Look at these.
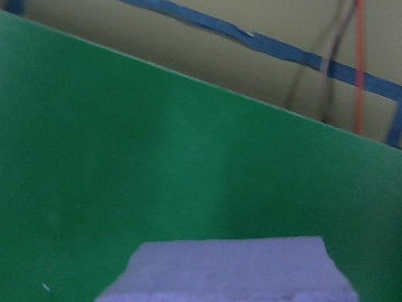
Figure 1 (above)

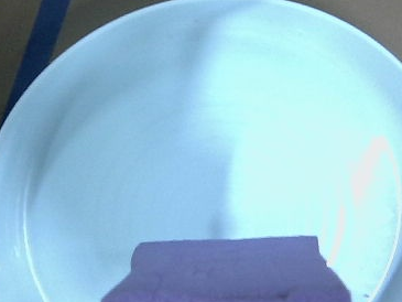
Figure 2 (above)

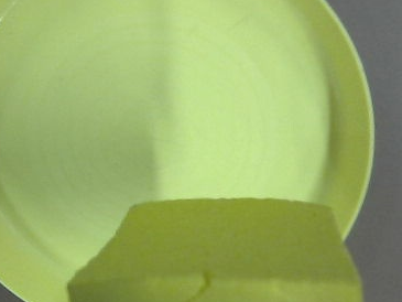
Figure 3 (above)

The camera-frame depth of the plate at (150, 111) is 0.238 m.
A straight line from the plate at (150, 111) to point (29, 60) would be 0.060 m long.
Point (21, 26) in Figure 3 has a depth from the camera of 0.223 m.
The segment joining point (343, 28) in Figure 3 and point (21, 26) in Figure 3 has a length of 0.142 m.
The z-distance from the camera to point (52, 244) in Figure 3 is 0.260 m.
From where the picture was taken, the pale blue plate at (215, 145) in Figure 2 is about 0.217 m away.
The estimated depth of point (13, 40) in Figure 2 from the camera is 0.203 m.
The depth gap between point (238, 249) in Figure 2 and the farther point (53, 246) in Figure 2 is 0.069 m.
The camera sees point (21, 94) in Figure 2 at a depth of 0.207 m.
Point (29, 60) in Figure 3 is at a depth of 0.227 m.
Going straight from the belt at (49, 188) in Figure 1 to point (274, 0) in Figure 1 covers 0.168 m.
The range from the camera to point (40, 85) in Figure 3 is 0.231 m.
